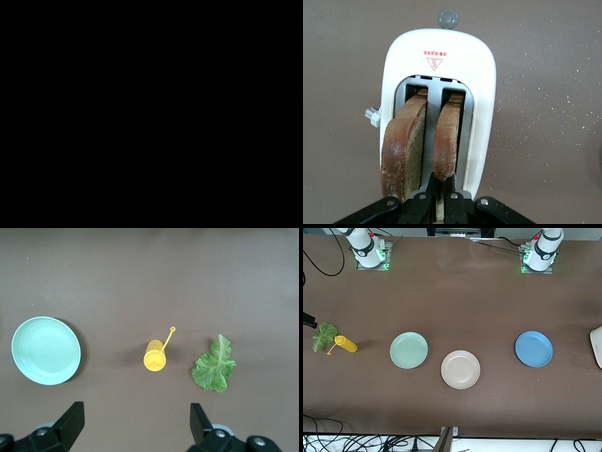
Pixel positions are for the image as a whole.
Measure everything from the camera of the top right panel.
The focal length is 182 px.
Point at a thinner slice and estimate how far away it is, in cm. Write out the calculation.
Pixel: (446, 135)
Opposite edges: (434, 137), (457, 139)
Apparent span = √((457 − 434)² + (139 − 137)²) = 23 px
Actual span ≈ 1.8 cm
Distance = focal length × actual span / apparent span = 182 × 1.8 / 23 = 14.2 cm
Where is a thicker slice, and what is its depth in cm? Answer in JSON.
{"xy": [403, 145], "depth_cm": 13.3}
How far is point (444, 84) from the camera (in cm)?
19.3
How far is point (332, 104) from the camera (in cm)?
39.0
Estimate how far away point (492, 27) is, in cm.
32.0
